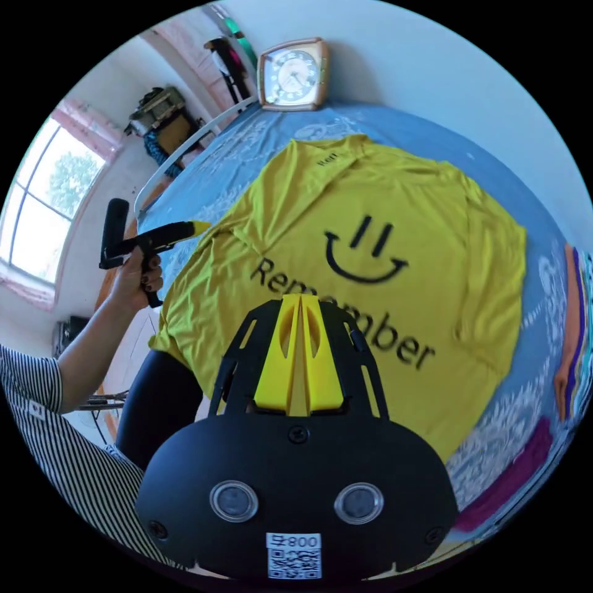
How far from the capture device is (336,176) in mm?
425

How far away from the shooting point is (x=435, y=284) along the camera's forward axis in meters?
0.29

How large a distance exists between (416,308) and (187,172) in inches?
51.10

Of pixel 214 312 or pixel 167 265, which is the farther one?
pixel 167 265

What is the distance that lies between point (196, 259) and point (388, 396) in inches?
24.03

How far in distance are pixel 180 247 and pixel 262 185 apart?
1.213 ft

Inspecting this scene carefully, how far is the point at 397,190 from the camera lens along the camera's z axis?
1.189 feet

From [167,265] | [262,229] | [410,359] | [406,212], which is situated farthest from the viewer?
[167,265]

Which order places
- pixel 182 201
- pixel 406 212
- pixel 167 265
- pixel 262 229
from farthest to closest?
pixel 182 201 > pixel 167 265 > pixel 262 229 > pixel 406 212

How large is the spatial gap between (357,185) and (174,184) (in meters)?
1.08

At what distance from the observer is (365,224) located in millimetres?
369

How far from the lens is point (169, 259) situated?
1.833 feet

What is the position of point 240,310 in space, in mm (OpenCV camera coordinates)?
(-132, 33, 399)

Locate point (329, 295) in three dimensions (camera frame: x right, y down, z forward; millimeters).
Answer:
(68, -3, 351)

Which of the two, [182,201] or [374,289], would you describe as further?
[182,201]

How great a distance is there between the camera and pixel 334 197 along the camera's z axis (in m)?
0.41

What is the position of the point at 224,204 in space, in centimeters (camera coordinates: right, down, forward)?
(-26.7, -34.3, 56.5)

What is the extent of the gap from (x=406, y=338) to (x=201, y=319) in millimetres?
483

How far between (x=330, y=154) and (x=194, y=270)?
1.886 feet

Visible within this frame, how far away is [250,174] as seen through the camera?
57.4 centimetres

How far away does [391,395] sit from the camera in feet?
0.86

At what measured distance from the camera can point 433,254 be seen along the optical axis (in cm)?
30.7

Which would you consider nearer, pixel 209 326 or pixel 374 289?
pixel 374 289
